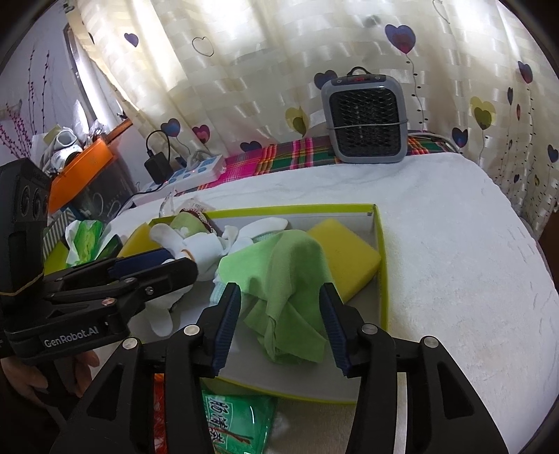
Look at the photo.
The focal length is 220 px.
i need the depth for the grey fan heater seen at (367, 119)
(Unit: centimeters) Answer: 24.2cm.
Tell me the distance from the viewpoint to the curtain seen at (245, 70). (Unit: centimeters) Answer: 32.5cm.
Could you check which is nearer to the camera, the light green cloth seen at (287, 290) or the plaid cloth seen at (280, 154)? Answer: The light green cloth.
I want the one farther from the camera, the spot at (125, 365) or the spot at (317, 380). Answer: The spot at (317, 380).
From this vantage point, how far off is the spot at (327, 372) in centimeters? Answer: 11.6cm.
